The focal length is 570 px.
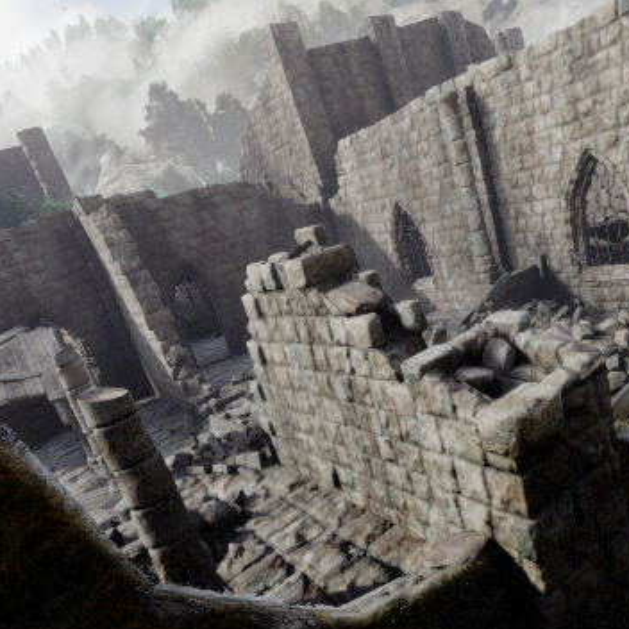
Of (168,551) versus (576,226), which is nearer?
(168,551)

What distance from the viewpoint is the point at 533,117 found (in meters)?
15.2

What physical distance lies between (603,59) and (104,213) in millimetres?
14255

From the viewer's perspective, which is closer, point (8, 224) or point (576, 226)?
point (576, 226)

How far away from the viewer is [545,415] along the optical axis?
4.60 metres

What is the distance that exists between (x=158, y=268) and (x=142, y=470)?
17.6 meters

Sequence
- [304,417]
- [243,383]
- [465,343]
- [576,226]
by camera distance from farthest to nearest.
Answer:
[243,383] → [576,226] → [304,417] → [465,343]

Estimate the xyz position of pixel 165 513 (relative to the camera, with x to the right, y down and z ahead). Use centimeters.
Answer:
(-165, 226, 645)

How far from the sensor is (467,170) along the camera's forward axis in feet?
56.4

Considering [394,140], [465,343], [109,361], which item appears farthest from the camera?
[109,361]

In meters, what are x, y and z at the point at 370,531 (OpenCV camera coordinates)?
(0.82, 3.17, 7.93)

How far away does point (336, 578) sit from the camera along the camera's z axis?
714cm

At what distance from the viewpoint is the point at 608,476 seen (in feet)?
16.7

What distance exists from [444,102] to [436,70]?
13.9 meters

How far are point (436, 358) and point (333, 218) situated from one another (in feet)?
69.0

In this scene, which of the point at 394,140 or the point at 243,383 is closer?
the point at 243,383

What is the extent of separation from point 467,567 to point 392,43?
1064 inches

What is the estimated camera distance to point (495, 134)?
16505 mm

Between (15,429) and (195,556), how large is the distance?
17.0 metres

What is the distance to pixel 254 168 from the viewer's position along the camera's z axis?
31.4 meters

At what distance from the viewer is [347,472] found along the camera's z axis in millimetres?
8727

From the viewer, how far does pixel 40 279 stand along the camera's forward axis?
21596 millimetres

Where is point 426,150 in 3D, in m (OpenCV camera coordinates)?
(3.73, -5.20, 19.23)
